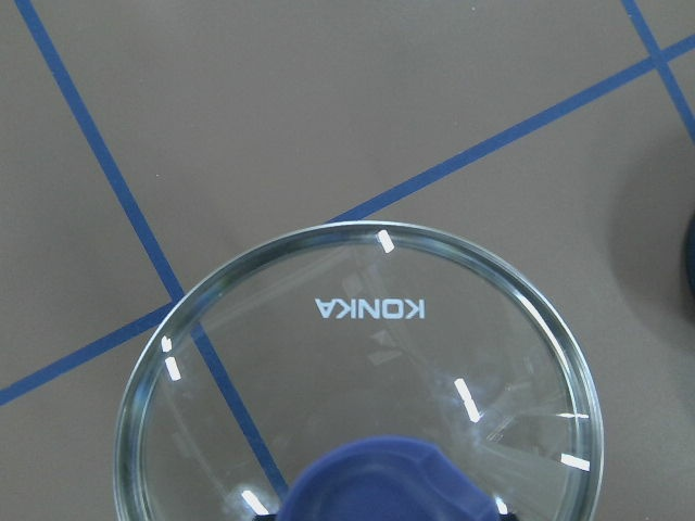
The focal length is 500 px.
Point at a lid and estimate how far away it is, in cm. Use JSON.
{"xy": [428, 328], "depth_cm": 26.8}
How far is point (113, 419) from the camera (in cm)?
35.7
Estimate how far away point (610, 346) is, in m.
0.381
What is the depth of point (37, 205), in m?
0.354
